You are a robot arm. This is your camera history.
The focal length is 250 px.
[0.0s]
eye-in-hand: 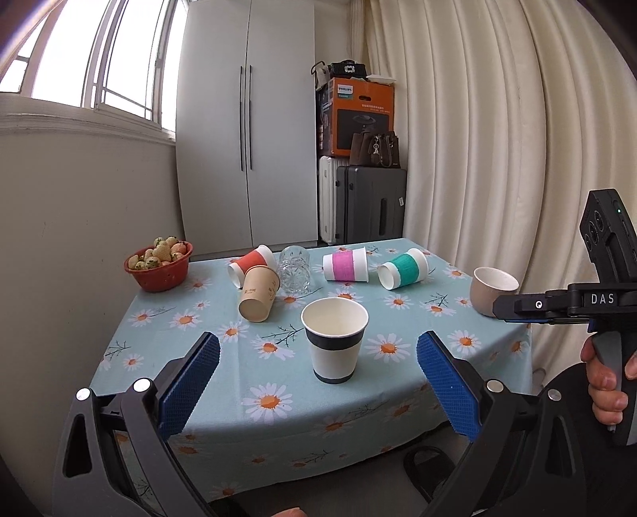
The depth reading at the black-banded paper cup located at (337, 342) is 0.25 metres.
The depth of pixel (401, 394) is 0.27 metres.
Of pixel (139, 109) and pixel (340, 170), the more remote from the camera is pixel (340, 170).
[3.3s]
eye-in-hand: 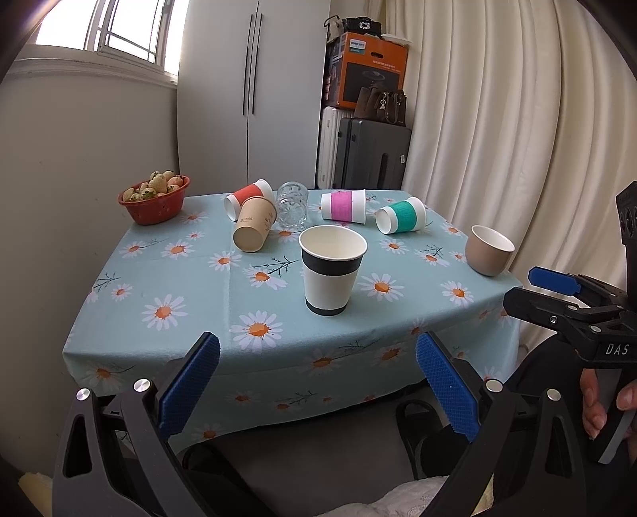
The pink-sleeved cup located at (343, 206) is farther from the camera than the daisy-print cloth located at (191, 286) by 0.17 metres.
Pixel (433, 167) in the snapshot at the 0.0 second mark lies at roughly 1.18 metres from the camera.
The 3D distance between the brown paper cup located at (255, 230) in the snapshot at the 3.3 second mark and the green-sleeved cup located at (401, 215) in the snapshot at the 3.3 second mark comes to 0.28 metres.
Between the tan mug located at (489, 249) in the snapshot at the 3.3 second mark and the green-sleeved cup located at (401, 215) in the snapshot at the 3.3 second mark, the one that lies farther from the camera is the green-sleeved cup.
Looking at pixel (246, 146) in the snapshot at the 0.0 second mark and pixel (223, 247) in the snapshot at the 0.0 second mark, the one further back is pixel (223, 247) in the snapshot at the 0.0 second mark.
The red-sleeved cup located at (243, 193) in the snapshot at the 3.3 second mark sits 0.47 metres from the camera.
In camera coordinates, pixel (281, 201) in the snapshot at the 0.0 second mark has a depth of 1.72 metres.
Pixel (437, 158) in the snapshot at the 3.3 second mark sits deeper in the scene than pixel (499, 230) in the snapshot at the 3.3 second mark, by 0.29 metres.
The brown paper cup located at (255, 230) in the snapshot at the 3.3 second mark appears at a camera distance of 0.37 metres.
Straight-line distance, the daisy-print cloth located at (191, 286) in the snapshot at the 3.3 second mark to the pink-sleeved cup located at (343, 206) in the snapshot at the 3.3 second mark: 0.32 metres.
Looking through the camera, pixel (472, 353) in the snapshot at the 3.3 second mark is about 0.44 metres away.
